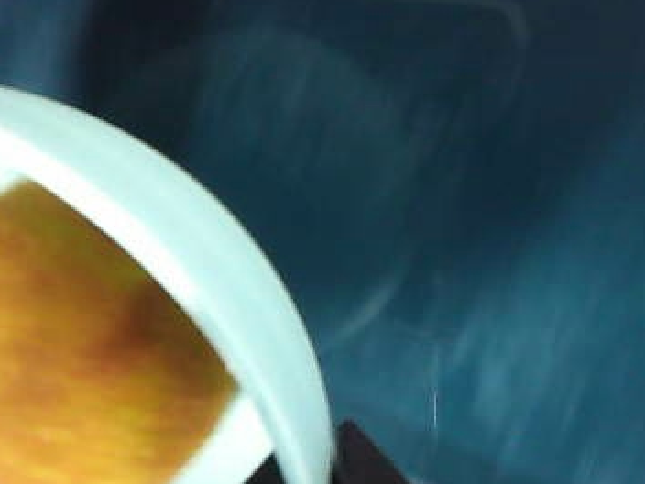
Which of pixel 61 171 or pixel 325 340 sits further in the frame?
pixel 325 340

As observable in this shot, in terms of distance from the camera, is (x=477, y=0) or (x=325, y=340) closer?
(x=477, y=0)

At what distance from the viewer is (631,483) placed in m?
0.205

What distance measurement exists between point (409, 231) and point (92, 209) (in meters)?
0.126

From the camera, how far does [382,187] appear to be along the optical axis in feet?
0.648

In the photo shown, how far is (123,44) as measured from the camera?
0.198 meters

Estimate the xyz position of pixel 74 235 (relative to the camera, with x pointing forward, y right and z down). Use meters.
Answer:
(0.115, -0.035, -0.001)

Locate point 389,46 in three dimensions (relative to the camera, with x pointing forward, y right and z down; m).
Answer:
(0.190, 0.015, -0.045)

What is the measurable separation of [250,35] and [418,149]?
4.7cm

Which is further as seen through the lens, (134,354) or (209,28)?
(209,28)

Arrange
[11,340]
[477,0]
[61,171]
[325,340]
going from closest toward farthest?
1. [61,171]
2. [11,340]
3. [477,0]
4. [325,340]

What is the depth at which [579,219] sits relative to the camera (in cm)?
19.3

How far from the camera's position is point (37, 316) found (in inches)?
4.38

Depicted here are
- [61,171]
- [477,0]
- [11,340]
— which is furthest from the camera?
[477,0]

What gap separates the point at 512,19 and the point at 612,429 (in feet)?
0.333

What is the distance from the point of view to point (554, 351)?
200mm

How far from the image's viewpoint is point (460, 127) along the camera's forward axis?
0.192 metres

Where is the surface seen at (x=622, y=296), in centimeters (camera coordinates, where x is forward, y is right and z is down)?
(19.5, 7.1, 1.3)

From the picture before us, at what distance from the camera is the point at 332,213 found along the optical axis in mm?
200

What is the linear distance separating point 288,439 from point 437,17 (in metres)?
0.126

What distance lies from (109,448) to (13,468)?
13 mm

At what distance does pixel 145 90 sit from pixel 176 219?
0.115m

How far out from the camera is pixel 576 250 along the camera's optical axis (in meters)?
0.194
